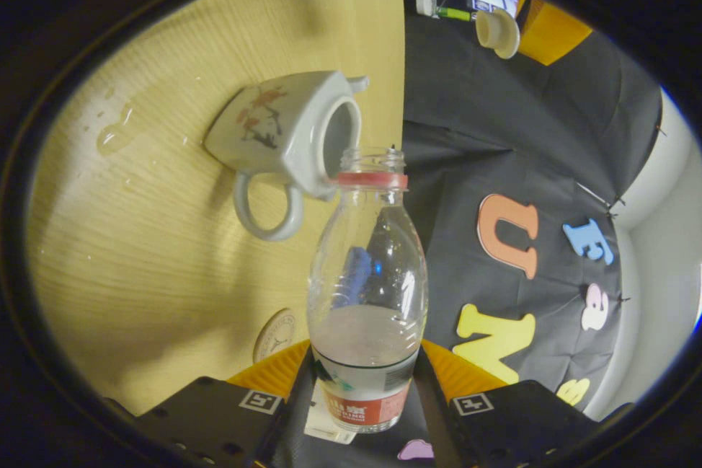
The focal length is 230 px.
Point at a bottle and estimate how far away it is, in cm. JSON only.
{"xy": [369, 277], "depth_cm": 9.2}
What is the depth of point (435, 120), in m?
0.918
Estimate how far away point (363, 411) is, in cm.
10.1
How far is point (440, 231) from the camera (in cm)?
73.6
